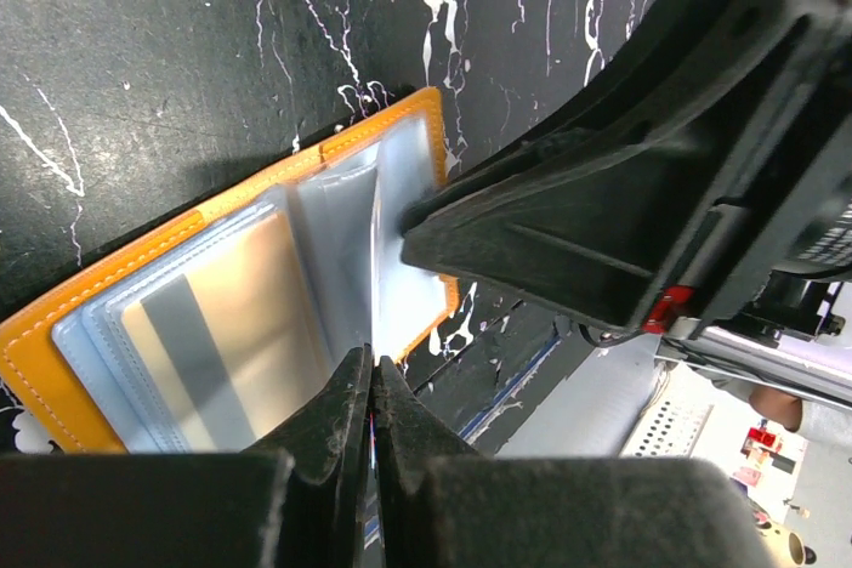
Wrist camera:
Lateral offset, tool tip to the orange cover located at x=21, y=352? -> 8 cm to the left
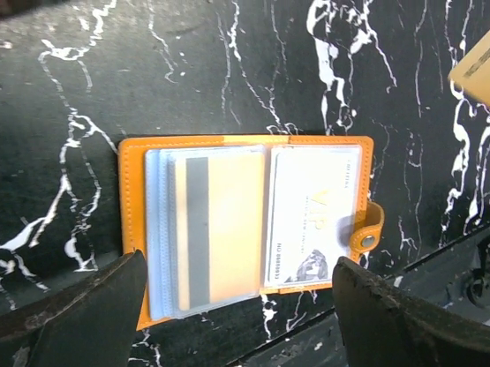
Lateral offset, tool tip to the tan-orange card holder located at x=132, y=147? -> 5 cm to the left
